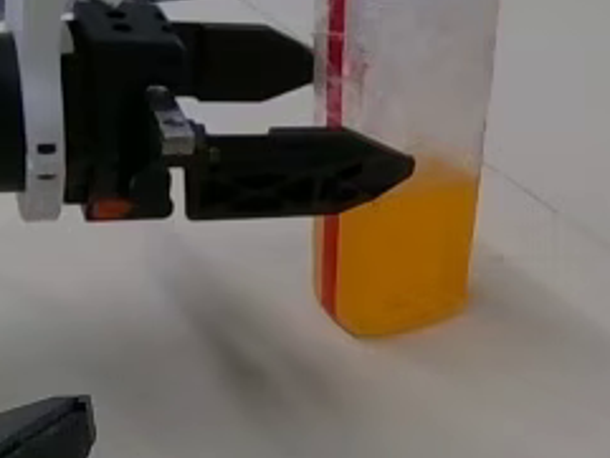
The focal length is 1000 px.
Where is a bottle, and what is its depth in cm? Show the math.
Location: (406, 24)
Edges: (316, 101), (486, 103)
Apparent size = √((486 − 316)² + (103 − 101)²) = 170 px
Physical size ≈ 6.0 cm
Distance = focal length × physical size ÷ apparent size = 1000 × 6.0 ÷ 170 = 35.3 cm
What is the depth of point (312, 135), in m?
0.310
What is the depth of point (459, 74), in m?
0.339
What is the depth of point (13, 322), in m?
0.379
